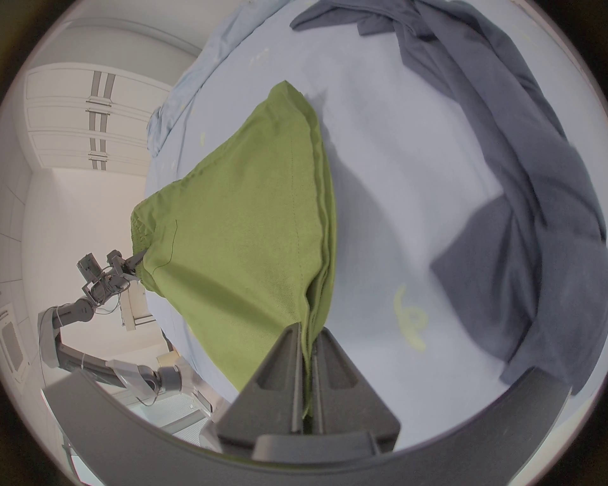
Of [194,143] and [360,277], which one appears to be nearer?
[360,277]

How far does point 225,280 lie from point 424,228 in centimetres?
20.8

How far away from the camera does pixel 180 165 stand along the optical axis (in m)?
0.353

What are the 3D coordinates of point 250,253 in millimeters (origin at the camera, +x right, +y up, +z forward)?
(-54, -10, 162)

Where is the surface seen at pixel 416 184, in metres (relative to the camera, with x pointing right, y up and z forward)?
(0.079, 0.041, 0.097)

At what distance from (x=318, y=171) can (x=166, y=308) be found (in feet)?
2.124

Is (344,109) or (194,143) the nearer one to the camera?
(344,109)

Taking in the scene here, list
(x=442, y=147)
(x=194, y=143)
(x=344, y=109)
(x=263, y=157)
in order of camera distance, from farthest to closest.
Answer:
(x=194, y=143)
(x=263, y=157)
(x=344, y=109)
(x=442, y=147)

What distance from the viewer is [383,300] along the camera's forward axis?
110 millimetres

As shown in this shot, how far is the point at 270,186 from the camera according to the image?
14.8 centimetres

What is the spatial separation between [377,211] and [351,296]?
0.068 m

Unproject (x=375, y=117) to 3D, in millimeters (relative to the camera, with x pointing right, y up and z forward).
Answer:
(60, 105, 109)

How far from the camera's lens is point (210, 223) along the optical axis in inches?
8.08

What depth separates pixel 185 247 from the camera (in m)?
0.245

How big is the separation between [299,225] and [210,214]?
5.82 inches

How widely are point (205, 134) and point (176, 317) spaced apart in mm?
486

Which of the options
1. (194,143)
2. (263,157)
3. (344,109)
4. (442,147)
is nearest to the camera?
(442,147)

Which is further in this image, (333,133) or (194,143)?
(194,143)

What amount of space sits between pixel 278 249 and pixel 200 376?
1.563ft

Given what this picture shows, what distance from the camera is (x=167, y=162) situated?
46.5 cm

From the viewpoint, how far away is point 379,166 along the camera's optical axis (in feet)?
0.363

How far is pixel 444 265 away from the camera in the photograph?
0.285ft

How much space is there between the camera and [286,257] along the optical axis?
0.444ft
